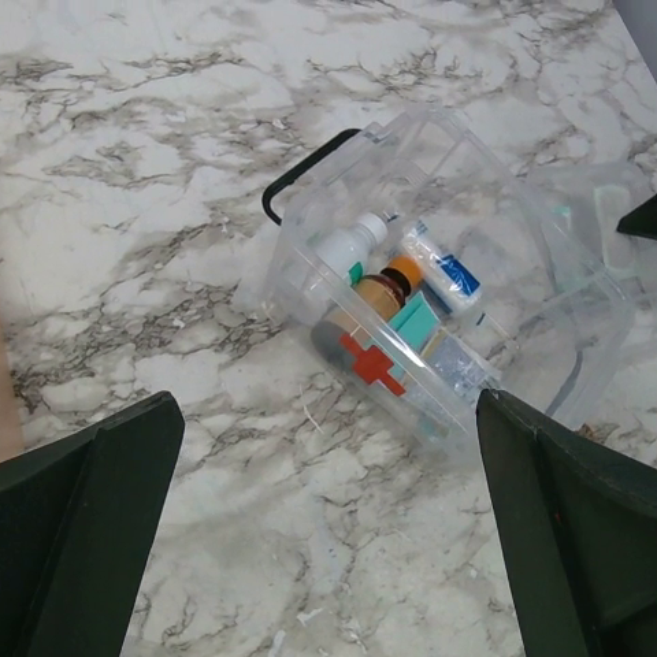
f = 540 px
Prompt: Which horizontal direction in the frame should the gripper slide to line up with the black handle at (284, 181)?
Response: Left.

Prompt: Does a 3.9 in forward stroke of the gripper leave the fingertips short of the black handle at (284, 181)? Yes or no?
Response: Yes.

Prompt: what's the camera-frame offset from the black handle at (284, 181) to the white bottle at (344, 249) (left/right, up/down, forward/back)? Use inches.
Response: 1.6 in right, 1.6 in down, 1.5 in forward.

